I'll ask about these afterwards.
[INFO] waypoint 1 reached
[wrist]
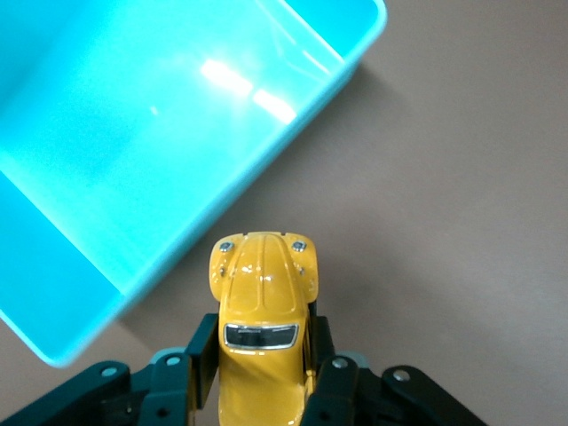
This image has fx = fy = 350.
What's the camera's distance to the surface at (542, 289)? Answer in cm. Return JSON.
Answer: {"estimate_cm": 29.5}
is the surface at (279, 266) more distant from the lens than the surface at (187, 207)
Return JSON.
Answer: {"estimate": false}
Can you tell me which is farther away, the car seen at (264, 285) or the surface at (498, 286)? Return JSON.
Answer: {"estimate": "surface at (498, 286)"}
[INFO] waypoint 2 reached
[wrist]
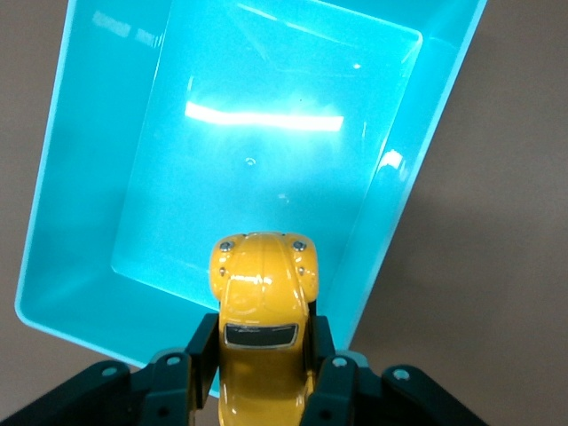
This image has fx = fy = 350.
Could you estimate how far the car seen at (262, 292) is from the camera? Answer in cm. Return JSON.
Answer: {"estimate_cm": 14.1}
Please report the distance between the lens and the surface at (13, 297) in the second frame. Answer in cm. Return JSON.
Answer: {"estimate_cm": 37.5}
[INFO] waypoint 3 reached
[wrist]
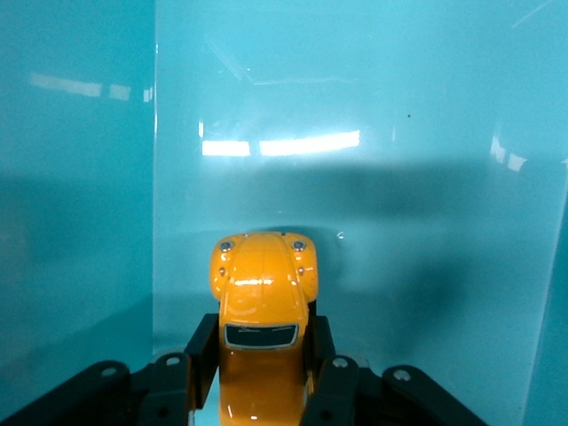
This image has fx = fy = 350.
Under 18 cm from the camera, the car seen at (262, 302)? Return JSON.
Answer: {"estimate": true}
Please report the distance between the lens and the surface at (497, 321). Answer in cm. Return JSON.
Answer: {"estimate_cm": 19.0}
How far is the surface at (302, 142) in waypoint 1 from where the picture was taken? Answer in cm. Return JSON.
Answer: {"estimate_cm": 30.6}
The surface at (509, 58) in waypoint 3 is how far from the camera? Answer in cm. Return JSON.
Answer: {"estimate_cm": 17.0}
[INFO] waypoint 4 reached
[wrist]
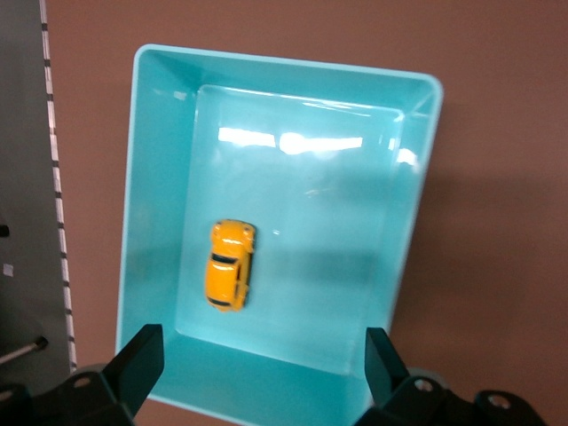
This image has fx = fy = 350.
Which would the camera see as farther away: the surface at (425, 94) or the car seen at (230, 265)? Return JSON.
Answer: {"estimate": "car seen at (230, 265)"}
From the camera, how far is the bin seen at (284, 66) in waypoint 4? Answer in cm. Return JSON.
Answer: {"estimate_cm": 26.7}
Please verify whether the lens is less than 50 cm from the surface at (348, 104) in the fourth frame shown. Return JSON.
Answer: {"estimate": true}
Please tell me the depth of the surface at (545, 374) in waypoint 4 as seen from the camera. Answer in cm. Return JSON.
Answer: {"estimate_cm": 35.6}
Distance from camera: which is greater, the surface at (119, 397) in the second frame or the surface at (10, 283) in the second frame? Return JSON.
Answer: {"estimate": "surface at (10, 283) in the second frame"}
